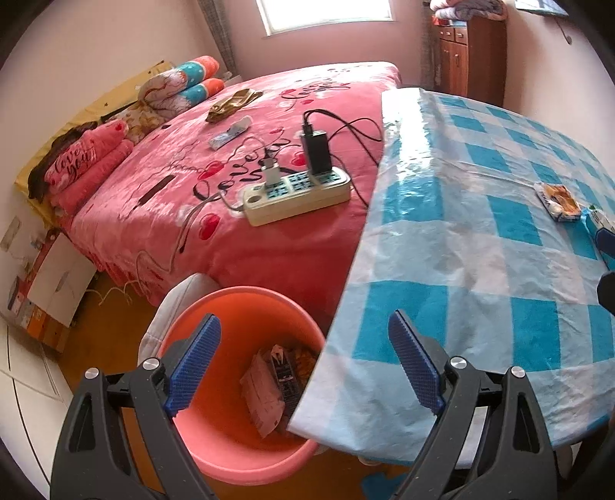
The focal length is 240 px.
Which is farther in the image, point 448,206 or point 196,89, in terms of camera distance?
point 196,89

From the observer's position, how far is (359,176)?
15.21 inches

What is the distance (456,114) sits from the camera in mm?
293

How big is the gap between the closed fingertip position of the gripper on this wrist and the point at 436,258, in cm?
10.0

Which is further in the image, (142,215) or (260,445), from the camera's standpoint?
(142,215)

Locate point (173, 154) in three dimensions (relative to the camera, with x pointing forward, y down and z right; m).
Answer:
(0.789, -0.392, -0.528)

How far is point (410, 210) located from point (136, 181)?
985 mm

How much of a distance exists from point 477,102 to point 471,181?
351 mm

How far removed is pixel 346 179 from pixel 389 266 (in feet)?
0.732

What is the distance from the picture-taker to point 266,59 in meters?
2.090

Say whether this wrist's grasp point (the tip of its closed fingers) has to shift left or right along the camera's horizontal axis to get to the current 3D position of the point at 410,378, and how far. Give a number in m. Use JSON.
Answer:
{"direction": "right", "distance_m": 0.044}

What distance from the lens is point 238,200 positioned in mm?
414

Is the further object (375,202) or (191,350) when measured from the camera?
(375,202)

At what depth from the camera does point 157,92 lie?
1.238 m

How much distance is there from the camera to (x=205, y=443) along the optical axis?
191 millimetres

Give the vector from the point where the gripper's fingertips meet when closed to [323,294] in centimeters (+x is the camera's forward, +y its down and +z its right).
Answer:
(18.5, 2.4, 2.6)

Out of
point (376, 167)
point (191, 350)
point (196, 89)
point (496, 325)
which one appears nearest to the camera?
point (191, 350)

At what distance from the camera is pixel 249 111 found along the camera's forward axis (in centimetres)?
82.3

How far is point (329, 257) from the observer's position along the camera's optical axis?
31.0 centimetres

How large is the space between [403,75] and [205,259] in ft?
8.921

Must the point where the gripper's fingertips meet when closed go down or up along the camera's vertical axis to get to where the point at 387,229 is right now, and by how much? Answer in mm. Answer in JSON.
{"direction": "up", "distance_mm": 52}

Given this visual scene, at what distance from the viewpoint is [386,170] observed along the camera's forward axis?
0.243 metres

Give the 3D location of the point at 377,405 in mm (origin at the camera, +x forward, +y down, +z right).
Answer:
(103, 83, 40)

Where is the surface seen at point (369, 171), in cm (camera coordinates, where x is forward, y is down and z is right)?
(39.1, -14.1, 11.7)

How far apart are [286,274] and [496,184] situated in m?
0.293

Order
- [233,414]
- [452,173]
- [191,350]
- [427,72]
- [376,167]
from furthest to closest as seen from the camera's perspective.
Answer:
[427,72], [376,167], [233,414], [452,173], [191,350]

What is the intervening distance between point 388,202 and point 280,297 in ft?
0.479
